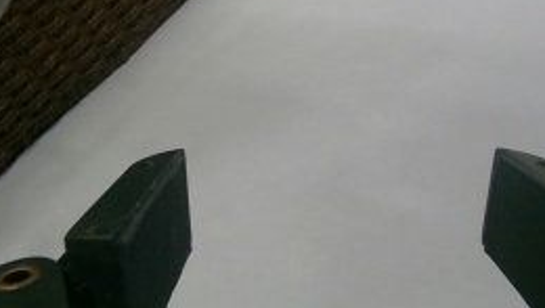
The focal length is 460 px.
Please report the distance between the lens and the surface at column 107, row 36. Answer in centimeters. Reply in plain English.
The range from the camera to the surface at column 107, row 36 is 37.2 cm.
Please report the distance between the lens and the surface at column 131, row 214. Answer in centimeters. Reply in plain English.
The range from the camera to the surface at column 131, row 214 is 7.5 cm.
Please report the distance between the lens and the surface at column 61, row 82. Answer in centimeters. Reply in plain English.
The range from the camera to the surface at column 61, row 82 is 36.0 cm.
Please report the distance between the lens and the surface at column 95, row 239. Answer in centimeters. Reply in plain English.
The range from the camera to the surface at column 95, row 239 is 6.8 cm.
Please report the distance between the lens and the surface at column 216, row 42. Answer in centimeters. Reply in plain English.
The range from the camera to the surface at column 216, row 42 is 35.2 cm.
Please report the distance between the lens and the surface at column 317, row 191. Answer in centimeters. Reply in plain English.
The range from the camera to the surface at column 317, row 191 is 23.3 cm.
